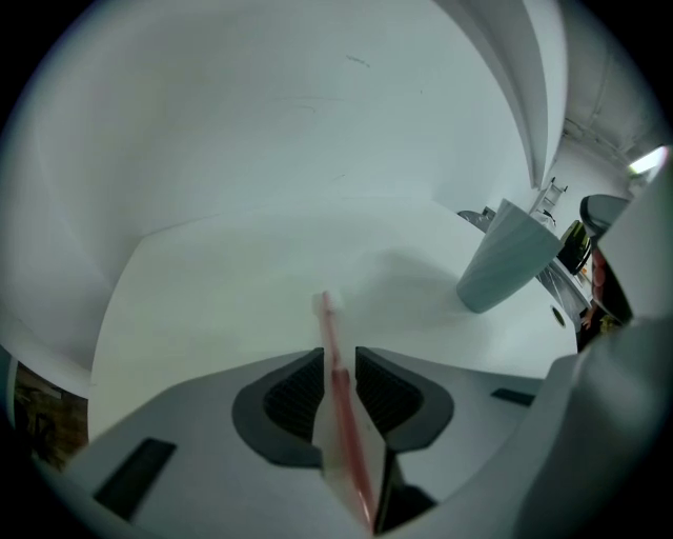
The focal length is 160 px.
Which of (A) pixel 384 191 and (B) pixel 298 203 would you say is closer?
(B) pixel 298 203

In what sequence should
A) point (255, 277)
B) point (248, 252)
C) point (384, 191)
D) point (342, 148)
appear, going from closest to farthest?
point (255, 277) < point (248, 252) < point (342, 148) < point (384, 191)

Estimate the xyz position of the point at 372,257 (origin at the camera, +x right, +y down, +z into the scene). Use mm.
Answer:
(48, -19, 217)

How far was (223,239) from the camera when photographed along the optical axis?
0.676 feet

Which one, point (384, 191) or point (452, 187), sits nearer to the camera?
point (384, 191)

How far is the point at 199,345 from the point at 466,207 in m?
1.09

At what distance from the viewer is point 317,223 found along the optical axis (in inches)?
10.23

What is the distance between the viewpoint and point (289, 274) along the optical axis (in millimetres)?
180

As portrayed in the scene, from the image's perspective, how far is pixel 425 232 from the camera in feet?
0.97

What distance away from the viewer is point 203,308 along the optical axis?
0.434 feet

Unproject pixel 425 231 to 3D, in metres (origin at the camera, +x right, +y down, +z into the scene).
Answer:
(0.178, -0.082, 0.297)

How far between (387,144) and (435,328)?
0.39 meters

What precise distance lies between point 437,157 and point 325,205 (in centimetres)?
40.9

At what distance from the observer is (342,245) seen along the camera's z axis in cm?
22.6

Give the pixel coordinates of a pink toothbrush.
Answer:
(340, 378)

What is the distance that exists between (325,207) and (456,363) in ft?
1.04

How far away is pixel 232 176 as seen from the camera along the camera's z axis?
0.726 ft

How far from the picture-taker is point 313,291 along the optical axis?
0.17 metres
